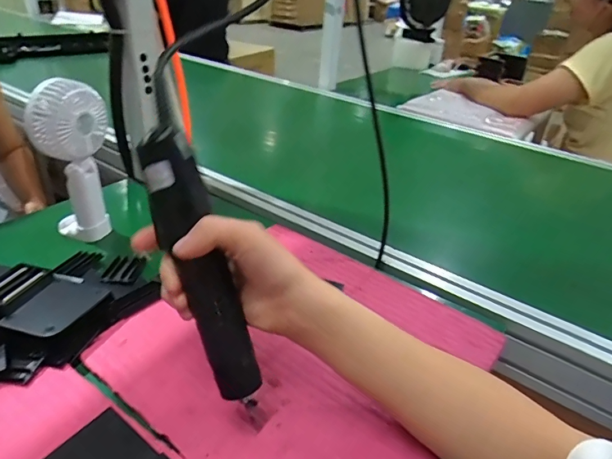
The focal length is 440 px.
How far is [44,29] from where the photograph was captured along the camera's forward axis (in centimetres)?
209.0

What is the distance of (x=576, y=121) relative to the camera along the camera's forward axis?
1.106 meters

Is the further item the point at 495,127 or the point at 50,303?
the point at 495,127

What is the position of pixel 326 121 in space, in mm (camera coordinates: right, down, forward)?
(69, -361, 1458)

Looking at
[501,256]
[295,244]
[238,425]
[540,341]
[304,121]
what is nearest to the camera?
[238,425]

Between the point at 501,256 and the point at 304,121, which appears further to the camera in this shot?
the point at 304,121

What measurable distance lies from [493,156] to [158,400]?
3.089 ft

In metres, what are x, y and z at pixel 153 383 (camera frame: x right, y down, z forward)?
(-0.131, 0.132, 0.374)

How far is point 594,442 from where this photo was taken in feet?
0.966

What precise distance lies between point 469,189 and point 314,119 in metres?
0.579

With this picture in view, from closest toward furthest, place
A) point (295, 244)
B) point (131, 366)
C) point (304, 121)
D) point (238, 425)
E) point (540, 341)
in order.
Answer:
point (238, 425), point (131, 366), point (540, 341), point (295, 244), point (304, 121)

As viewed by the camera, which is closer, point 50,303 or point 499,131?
point 50,303

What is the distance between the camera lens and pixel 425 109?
118.9 centimetres

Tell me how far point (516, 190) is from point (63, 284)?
3.353 feet

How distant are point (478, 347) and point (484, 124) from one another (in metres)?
0.795

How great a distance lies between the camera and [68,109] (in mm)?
465

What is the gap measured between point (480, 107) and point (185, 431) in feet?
3.560

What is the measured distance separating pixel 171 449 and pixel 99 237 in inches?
12.85

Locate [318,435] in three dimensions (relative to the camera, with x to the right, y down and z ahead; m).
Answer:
(0.010, 0.164, 0.347)

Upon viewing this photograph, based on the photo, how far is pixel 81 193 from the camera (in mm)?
530

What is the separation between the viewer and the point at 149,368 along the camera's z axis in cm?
38.7

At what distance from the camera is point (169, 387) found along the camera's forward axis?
1.214 ft

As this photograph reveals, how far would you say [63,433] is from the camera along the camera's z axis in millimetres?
333
